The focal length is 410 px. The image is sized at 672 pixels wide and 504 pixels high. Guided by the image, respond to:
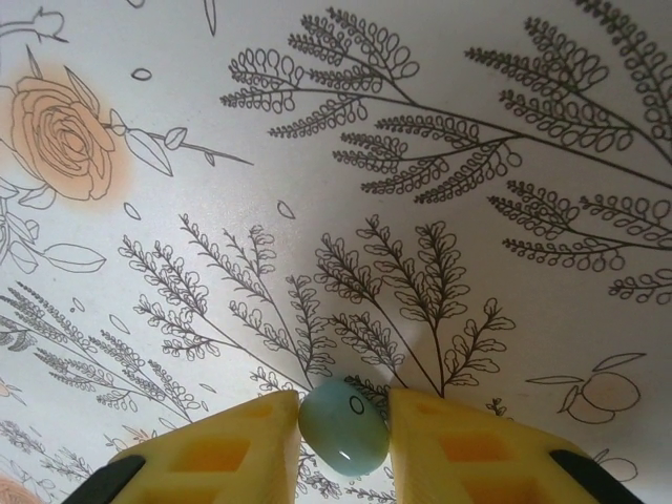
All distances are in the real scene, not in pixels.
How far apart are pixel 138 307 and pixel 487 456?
0.285 ft

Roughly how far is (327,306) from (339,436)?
0.028 m

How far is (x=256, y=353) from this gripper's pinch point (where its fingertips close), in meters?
0.024

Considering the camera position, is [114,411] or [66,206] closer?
[66,206]

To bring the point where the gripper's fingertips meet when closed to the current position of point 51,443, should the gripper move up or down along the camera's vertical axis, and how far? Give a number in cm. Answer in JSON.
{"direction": "down", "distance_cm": 3.8}

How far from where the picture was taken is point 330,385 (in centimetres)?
9.2

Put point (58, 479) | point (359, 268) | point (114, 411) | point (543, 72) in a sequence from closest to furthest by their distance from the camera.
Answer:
point (543, 72), point (359, 268), point (114, 411), point (58, 479)

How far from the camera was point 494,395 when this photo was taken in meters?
0.083

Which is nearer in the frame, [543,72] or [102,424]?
[543,72]

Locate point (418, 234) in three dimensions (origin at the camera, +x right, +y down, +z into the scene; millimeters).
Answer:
(14, -3, 72)

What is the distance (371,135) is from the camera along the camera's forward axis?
0.220 ft

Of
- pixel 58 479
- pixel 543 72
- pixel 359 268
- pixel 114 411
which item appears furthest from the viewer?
pixel 58 479

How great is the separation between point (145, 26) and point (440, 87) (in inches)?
2.04

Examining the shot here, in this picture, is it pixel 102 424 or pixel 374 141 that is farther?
pixel 102 424

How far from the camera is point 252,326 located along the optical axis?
3.73 inches

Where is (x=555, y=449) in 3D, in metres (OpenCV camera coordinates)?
(0.034, 0.031, 0.063)

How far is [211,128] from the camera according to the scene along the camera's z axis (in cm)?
7.5

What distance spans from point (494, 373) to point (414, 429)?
0.070ft

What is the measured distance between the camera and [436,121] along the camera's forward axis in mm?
63

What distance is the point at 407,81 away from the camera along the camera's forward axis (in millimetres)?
62

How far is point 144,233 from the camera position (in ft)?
0.303

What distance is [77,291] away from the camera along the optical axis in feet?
0.358

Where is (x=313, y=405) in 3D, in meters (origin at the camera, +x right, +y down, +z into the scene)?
(-0.006, 0.034, 0.090)

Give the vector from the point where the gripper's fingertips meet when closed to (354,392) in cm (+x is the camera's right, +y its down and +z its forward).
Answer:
(0.2, -0.4, -0.2)

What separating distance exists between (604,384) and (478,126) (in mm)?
53

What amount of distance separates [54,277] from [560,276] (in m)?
0.121

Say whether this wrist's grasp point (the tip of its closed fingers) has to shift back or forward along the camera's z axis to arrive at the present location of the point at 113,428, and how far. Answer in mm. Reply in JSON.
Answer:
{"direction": "forward", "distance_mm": 43}
